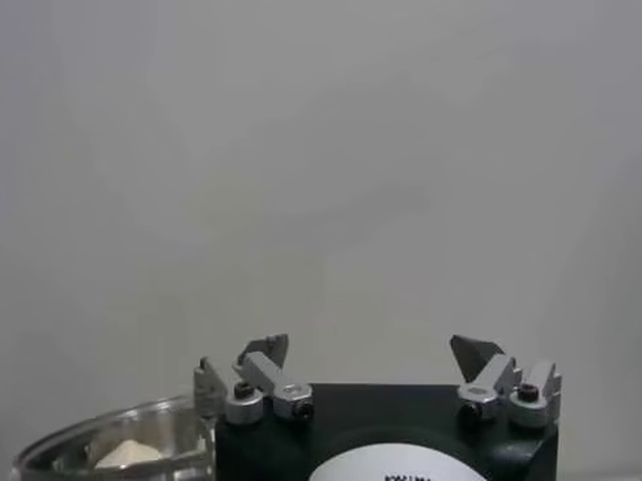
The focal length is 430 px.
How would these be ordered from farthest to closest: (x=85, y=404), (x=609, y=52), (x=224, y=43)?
(x=85, y=404), (x=224, y=43), (x=609, y=52)

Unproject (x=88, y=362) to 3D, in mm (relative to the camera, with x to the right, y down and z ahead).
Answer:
(-423, 223, 814)

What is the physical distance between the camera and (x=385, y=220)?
0.66 m

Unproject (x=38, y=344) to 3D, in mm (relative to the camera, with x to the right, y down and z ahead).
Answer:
(-529, 195, 845)

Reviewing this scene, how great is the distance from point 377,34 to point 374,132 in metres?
0.15

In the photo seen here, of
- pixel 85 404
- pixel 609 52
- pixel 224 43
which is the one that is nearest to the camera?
pixel 609 52

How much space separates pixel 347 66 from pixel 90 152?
465mm

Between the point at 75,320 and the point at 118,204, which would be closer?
the point at 118,204

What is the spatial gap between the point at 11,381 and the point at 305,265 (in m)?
0.62

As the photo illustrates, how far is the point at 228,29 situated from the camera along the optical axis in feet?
2.32

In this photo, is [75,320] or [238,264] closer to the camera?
[238,264]

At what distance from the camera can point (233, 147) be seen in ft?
2.33

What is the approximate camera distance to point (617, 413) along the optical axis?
1.909 feet

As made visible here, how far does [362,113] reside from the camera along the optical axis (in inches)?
25.91

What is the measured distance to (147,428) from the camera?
531 mm

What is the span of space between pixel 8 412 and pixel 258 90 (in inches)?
29.94

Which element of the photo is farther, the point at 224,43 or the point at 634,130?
the point at 224,43

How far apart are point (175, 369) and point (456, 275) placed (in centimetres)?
50.4

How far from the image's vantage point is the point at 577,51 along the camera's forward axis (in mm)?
581

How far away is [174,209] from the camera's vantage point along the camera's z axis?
2.413 feet

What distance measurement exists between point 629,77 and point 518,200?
22.2cm

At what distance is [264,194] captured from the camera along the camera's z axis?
2.302 feet

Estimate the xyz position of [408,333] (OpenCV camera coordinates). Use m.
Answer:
(0.137, 0.146, 0.667)
